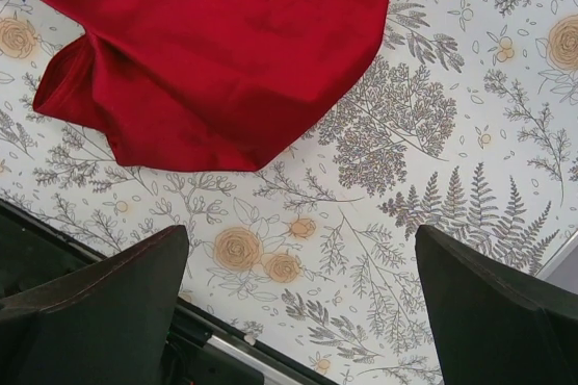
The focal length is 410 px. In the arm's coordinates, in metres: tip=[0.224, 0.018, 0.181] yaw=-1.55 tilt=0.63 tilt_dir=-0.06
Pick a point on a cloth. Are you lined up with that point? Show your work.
Cloth: pixel (228, 77)
Going straight down, the gripper lands at: (290, 152)
Error right in the image ≈ -0.039 m
Error up in the image ≈ 0.056 m
Image right, in the arm's axes = (cos(yaw), sin(yaw)) = (cos(-1.55), sin(-1.55)) = (0.021, -1.000)
Image up, in the arm's axes = (-sin(yaw), cos(yaw)) = (1.000, 0.021)
Move = error right × image right + error up × image up = -0.039 × (0.021, -1.000) + 0.056 × (1.000, 0.021) = (0.055, 0.040) m
Goal = tip + move = (0.224, 0.018) + (0.055, 0.040) = (0.279, 0.058) m
Length of the move = √(0.055² + 0.040²) = 0.068 m
Lined up (within 0.02 m)? 0.068 ≥ 0.02, so no
